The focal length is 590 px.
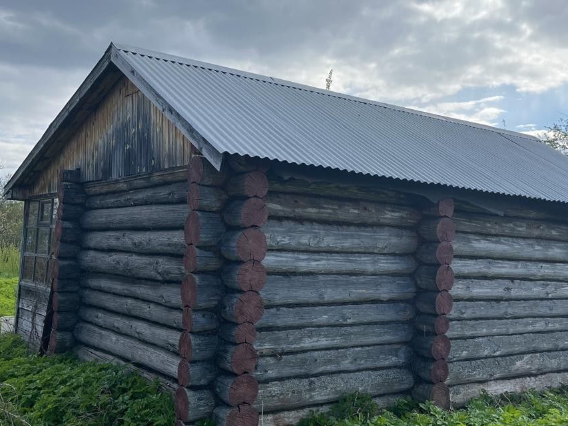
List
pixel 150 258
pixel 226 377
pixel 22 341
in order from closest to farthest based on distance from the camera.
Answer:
pixel 226 377 < pixel 150 258 < pixel 22 341

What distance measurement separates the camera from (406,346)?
7.77 m

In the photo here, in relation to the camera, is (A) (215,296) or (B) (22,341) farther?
(B) (22,341)

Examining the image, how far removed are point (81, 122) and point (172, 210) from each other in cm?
359

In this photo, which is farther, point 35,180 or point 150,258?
point 35,180

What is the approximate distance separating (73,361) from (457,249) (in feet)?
19.3

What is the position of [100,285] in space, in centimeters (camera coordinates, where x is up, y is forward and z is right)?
(-108, 873, -270)

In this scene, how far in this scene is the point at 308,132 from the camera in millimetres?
7730

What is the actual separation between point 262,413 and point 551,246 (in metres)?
5.76

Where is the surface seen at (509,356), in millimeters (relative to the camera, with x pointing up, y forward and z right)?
(-2191, 8913, 3447)

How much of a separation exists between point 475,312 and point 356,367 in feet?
7.38

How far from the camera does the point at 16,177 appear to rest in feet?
36.4

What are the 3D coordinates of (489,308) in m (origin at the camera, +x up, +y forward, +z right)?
(-1.41, 8.63, 3.03)

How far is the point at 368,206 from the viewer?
7.44m

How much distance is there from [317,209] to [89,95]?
14.0 ft

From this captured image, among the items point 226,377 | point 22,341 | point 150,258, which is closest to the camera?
point 226,377

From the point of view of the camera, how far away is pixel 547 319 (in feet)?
31.1

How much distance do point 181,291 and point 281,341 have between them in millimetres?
1301

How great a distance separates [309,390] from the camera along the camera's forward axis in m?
6.86

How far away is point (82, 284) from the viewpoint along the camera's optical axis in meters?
9.36

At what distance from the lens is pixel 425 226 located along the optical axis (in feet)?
25.3

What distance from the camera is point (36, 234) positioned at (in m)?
11.4
